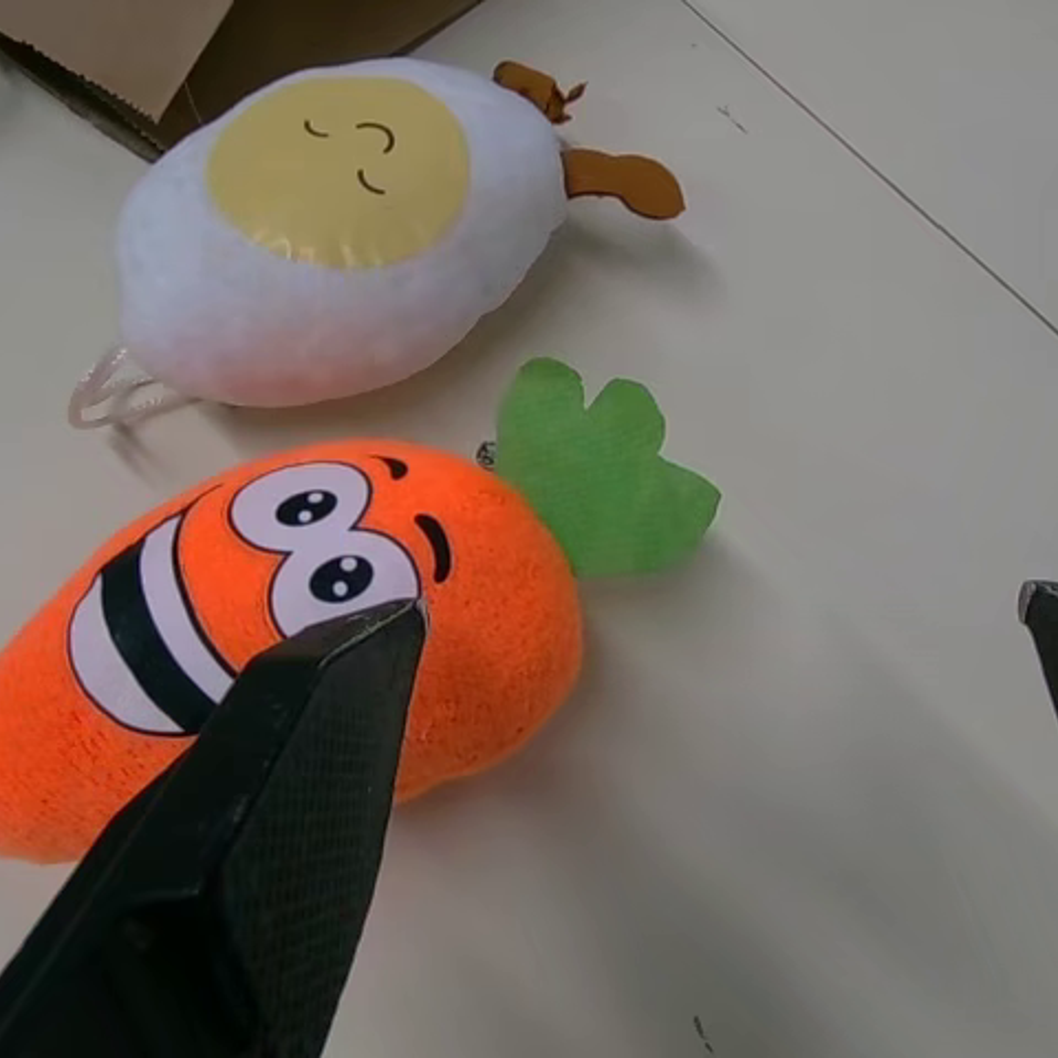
### the egg at (327, 236), width
6.7 centimetres

### How far off is the egg at (327, 236) from whoever took this picture?
16.8 centimetres

